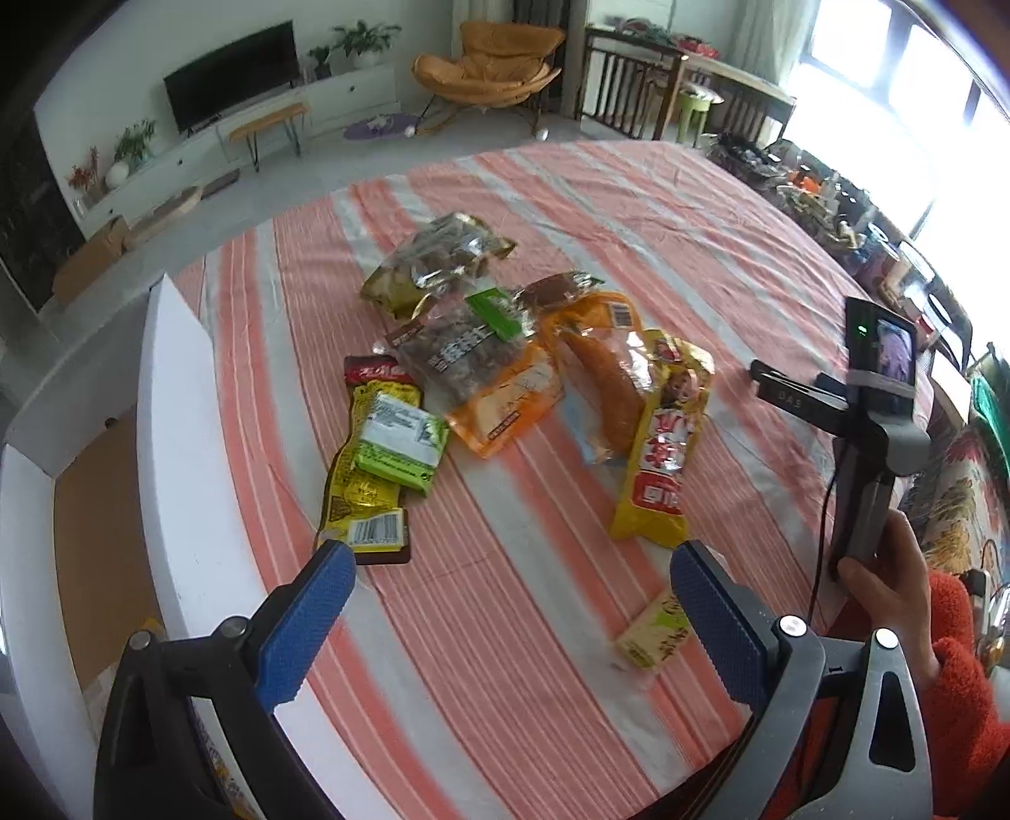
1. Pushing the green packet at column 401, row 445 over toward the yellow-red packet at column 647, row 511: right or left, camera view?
Right.
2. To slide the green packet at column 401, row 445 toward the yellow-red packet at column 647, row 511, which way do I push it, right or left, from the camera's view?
Right.
